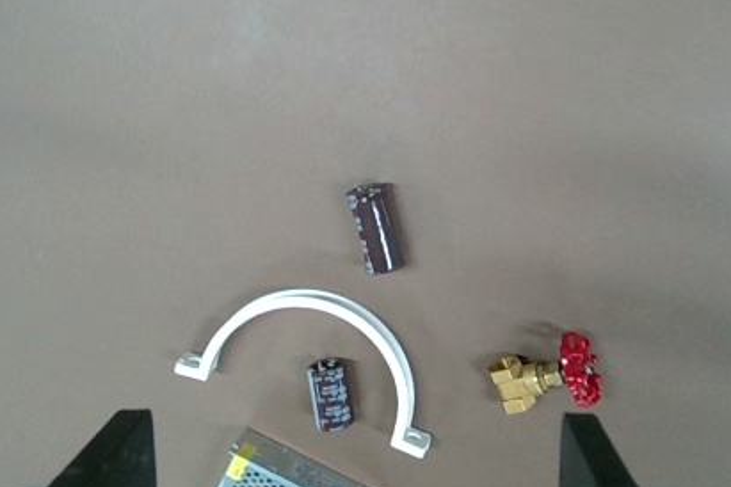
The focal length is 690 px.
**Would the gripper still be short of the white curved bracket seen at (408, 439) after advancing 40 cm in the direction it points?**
No

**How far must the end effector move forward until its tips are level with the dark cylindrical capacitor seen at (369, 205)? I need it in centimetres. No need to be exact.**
32 cm

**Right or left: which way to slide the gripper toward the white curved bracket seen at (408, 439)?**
Right

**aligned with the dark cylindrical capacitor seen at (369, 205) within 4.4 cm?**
Yes

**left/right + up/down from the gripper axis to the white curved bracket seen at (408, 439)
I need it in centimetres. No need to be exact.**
Right by 2 cm, down by 15 cm

